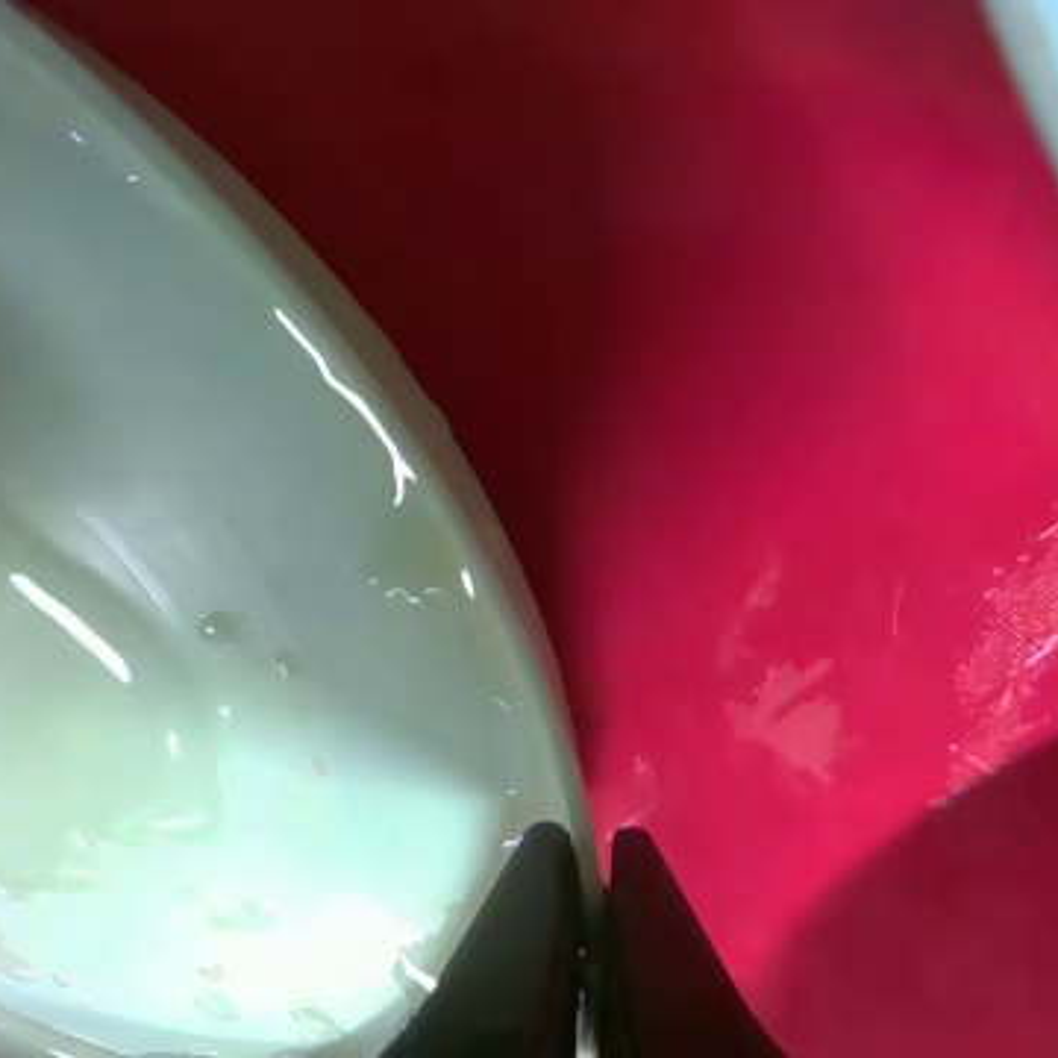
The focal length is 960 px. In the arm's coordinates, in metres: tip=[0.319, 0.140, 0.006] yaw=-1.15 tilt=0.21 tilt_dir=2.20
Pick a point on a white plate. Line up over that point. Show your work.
White plate: at (113, 753)
Where the gripper would land: (610, 779)
Error right in the image ≈ -0.062 m
Error up in the image ≈ -0.005 m (as if seen from straight overhead; perspective puts the point's pixel above the landing spot)
Image right, in the arm's axes = (cos(yaw), sin(yaw)) = (cos(-1.15), sin(-1.15)) = (0.408, -0.913)
Image up, in the arm's axes = (-sin(yaw), cos(yaw)) = (0.913, 0.408)
Move = error right × image right + error up × image up = -0.062 × (0.408, -0.913) + (-0.005) × (0.913, 0.408) = (-0.030, 0.055) m
Target = tip + move = (0.319, 0.140) + (-0.030, 0.055) = (0.289, 0.195) m
Distance to move = √((-0.030)² + 0.055²) = 0.063 m
Lined up to begin with (within 0.02 m)? 0.063 ≥ 0.02, so no
